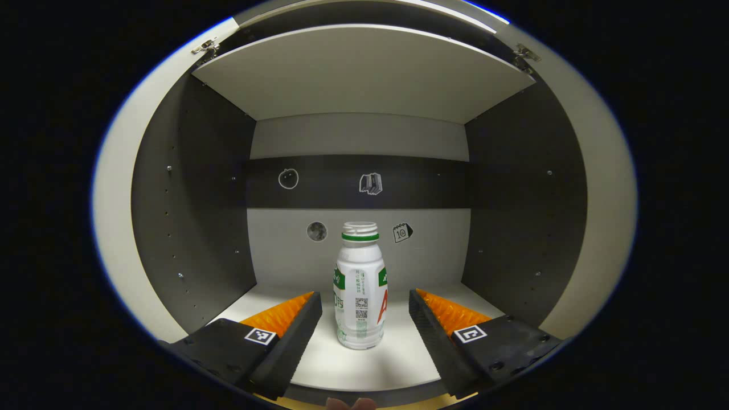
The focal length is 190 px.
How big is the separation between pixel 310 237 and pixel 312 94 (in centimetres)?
32.3

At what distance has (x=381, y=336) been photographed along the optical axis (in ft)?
0.645

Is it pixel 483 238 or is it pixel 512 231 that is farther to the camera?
pixel 483 238

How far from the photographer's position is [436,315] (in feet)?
0.311

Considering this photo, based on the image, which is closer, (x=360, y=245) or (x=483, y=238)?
(x=360, y=245)

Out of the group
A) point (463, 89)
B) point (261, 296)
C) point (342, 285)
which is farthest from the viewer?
point (261, 296)

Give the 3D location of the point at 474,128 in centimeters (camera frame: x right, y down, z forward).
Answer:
(26.0, -21.0, 33.0)

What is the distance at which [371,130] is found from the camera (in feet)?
1.170

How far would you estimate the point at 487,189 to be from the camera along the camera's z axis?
0.310 metres

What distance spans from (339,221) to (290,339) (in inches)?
11.27

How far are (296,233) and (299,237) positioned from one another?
0.012 meters

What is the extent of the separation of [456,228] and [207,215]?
0.490m

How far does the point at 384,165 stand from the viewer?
357 millimetres

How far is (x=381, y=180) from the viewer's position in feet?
1.170

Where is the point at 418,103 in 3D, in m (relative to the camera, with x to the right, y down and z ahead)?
(0.114, -0.245, 0.305)

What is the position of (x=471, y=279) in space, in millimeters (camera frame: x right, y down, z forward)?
(250, 188, 339)

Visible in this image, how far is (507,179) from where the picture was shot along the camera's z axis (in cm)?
24.8

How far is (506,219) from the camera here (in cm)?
25.4

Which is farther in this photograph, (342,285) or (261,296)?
(261,296)

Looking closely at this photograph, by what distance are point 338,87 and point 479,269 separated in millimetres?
499

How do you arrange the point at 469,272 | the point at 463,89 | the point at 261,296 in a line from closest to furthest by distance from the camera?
1. the point at 463,89
2. the point at 261,296
3. the point at 469,272

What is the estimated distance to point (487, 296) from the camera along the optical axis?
0.269m

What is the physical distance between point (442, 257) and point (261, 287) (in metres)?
0.430
